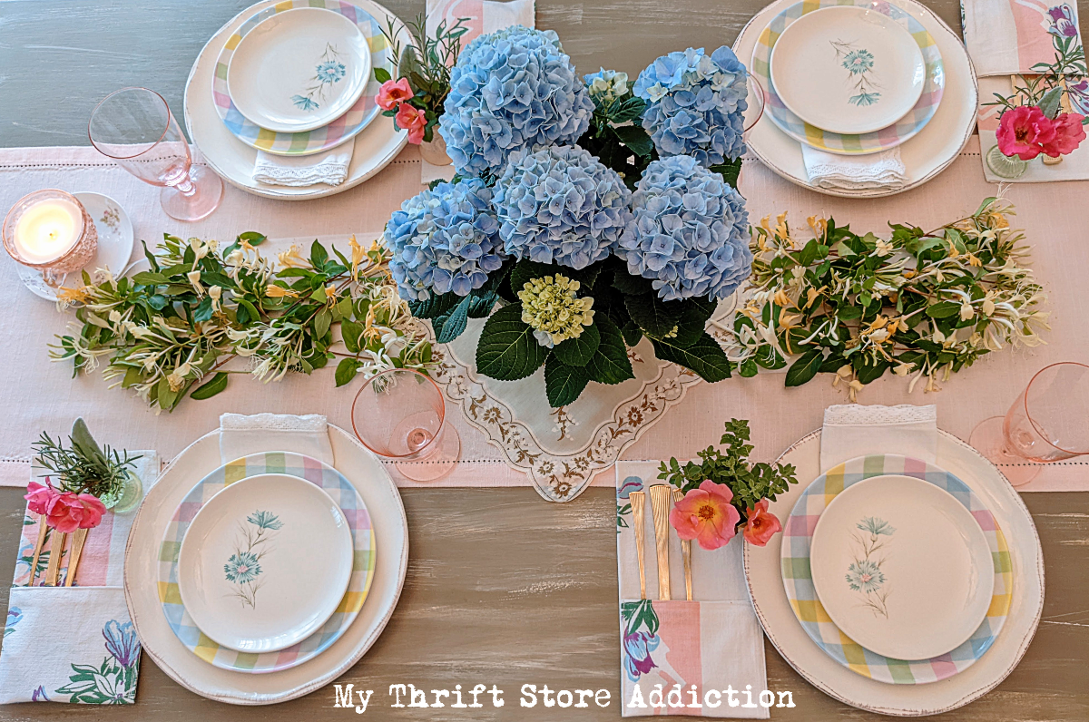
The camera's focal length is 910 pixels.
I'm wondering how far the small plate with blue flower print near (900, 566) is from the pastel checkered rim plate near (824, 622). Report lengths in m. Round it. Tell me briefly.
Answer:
About 0.11 metres, straight-line.
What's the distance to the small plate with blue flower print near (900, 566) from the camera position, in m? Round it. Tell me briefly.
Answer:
0.98 metres or so.
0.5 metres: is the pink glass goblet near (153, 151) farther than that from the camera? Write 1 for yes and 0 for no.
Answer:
1
